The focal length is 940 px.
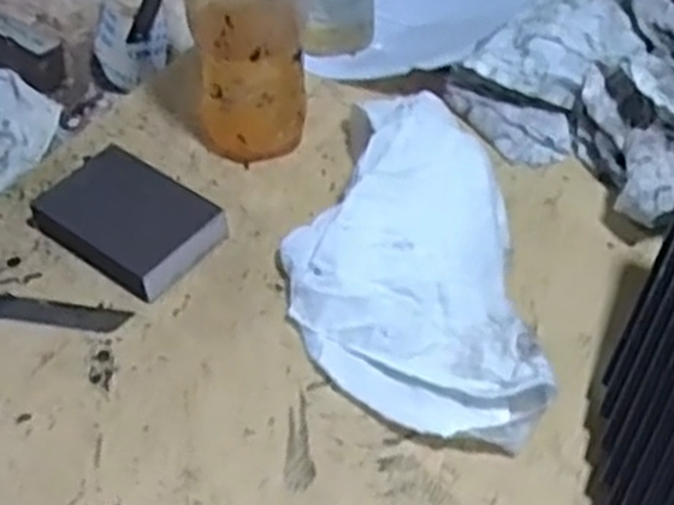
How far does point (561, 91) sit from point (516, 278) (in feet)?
0.476

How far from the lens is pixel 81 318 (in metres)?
0.551

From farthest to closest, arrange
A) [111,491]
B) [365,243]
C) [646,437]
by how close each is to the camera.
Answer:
[365,243], [111,491], [646,437]

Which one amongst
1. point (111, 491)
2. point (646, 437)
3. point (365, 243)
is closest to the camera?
point (646, 437)

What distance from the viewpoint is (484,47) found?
24.99 inches

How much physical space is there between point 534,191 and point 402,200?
111 mm

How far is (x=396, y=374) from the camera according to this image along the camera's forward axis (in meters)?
0.514

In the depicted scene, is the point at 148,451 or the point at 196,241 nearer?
the point at 148,451

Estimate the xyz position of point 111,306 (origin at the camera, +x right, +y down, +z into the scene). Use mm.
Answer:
(-133, 32, 557)

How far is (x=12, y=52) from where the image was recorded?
27.57 inches

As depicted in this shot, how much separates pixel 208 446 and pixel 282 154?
21.8cm

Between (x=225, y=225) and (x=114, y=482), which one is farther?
(x=225, y=225)

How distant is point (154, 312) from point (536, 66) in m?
0.297

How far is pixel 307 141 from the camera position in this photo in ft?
2.103

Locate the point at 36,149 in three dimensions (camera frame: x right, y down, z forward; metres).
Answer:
(-0.209, -0.072, 0.660)

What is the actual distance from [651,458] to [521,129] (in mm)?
279

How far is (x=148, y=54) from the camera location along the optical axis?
2.401ft

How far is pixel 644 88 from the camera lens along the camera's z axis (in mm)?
578

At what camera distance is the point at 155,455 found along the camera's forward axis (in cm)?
49.2

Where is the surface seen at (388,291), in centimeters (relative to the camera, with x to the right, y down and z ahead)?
(2.8, 2.2, 52.2)

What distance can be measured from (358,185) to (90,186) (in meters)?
0.173

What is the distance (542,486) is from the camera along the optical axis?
18.73 inches

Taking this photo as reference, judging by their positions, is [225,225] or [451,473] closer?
[451,473]
